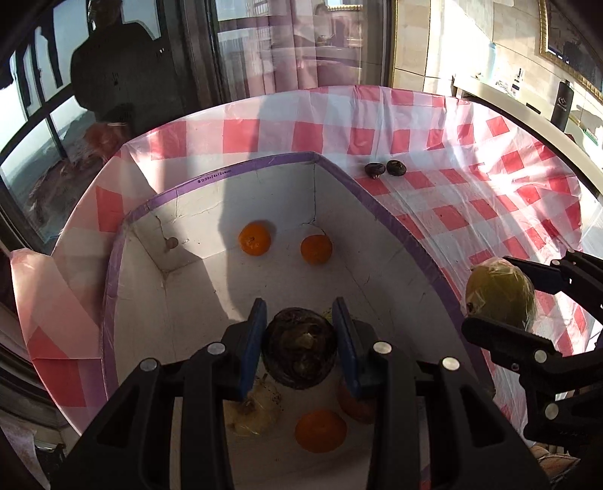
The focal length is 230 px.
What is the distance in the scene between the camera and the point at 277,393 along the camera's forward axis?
183 millimetres

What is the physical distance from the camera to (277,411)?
0.172 m

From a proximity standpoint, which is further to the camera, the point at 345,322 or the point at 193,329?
the point at 193,329

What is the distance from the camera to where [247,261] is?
0.303 metres

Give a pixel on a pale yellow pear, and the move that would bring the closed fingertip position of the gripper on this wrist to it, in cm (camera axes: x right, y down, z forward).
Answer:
(256,409), offset (-3.8, 10.7, 3.5)

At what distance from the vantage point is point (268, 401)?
0.172 metres

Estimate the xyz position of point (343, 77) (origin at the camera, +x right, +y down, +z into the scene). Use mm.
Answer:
(132, -515, 555)

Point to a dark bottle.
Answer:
[564, 104]

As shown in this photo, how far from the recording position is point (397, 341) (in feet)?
0.728

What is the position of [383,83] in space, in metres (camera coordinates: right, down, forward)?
(0.242, -0.479, 0.520)

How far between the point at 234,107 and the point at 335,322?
1.042 feet

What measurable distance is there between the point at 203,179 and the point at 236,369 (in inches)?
8.79

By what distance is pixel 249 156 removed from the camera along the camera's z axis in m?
0.343

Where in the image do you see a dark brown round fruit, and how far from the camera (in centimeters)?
(300,352), 9.3 centimeters

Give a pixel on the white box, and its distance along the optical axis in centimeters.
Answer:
(396, 222), 18.3 centimeters

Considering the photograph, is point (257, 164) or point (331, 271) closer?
point (257, 164)

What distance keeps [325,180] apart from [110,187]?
26.6cm

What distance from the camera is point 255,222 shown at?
0.306 metres

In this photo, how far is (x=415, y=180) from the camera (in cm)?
40.8

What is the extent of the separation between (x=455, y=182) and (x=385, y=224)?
1.179 ft

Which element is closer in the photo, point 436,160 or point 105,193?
point 105,193
